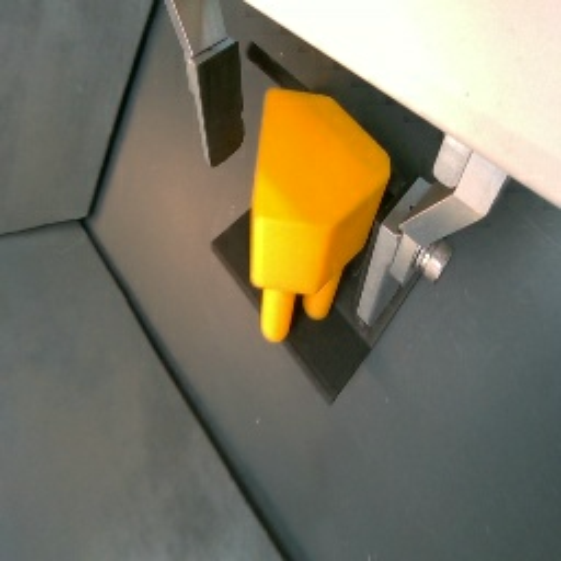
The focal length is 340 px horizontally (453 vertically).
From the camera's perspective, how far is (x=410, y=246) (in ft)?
0.358

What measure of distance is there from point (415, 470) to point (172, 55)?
31.5 cm

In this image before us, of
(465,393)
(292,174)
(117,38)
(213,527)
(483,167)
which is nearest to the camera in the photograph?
(483,167)

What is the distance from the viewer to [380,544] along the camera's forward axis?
0.240 meters

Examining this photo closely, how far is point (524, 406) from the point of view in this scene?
0.191m

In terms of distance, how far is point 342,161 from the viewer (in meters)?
0.149

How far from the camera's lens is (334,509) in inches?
10.08

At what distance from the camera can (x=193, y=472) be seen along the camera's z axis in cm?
29.2

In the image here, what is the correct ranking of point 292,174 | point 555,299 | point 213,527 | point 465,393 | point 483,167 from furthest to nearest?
point 213,527 → point 465,393 → point 555,299 → point 292,174 → point 483,167

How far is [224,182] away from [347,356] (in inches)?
5.74

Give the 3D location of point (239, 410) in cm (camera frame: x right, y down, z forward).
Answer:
(-2.9, 8.4, 29.4)

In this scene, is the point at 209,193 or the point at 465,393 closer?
the point at 465,393

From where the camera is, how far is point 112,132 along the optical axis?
350 mm

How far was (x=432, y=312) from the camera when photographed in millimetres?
212

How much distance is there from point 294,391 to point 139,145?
0.230 m

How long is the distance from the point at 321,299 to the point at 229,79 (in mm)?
109

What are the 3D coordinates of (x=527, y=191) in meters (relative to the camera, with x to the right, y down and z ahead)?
(0.137, -0.036, 0.183)

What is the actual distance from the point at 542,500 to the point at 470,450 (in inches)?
1.49

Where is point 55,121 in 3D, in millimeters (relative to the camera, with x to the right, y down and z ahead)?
(-215, -118, 334)

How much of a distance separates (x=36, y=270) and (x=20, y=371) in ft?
0.274

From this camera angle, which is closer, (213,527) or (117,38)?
(213,527)

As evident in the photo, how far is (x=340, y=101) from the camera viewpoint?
0.758 ft

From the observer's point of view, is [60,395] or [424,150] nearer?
[424,150]
